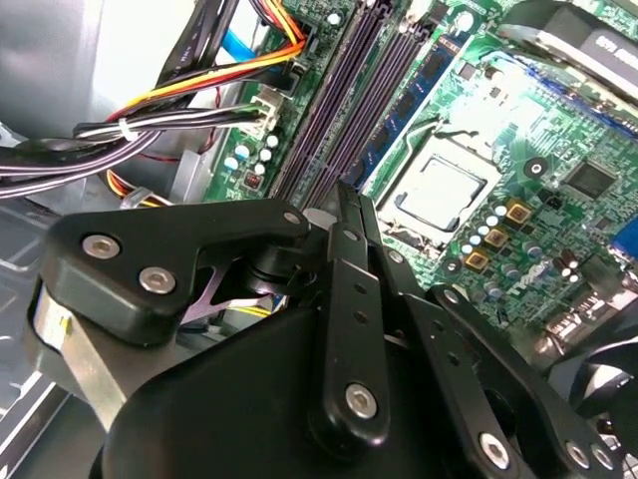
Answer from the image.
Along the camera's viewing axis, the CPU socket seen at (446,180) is twenty-one centimetres out.
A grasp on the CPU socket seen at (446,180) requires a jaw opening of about six centimetres.
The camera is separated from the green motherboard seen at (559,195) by twenty-two centimetres.
